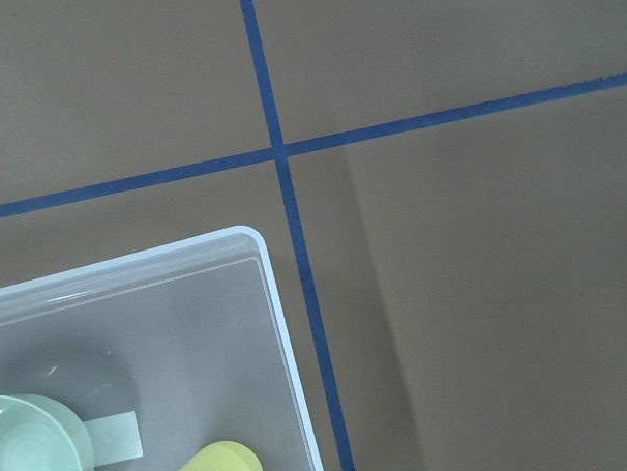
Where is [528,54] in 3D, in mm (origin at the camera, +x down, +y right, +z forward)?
(-144, 171, 383)

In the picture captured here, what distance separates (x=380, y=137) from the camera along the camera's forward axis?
379mm

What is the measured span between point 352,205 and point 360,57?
117 mm

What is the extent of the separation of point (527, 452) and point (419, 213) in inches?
7.97

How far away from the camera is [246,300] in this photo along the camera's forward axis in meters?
0.370

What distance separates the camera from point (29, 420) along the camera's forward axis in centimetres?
36.5

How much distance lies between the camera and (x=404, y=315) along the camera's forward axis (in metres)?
0.372

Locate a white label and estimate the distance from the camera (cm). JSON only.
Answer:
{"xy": [115, 438], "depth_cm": 36.5}

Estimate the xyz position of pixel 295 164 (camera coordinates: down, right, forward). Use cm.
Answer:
(-5.6, -1.4, 37.7)

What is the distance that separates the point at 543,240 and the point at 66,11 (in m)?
0.416

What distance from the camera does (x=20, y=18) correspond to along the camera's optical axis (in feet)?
1.247

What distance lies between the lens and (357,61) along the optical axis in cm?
38.1

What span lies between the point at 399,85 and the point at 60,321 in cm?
32.0

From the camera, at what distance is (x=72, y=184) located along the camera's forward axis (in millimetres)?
374

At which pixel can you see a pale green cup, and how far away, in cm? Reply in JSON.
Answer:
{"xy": [33, 445], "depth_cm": 36.4}

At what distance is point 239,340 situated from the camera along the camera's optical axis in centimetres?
36.9
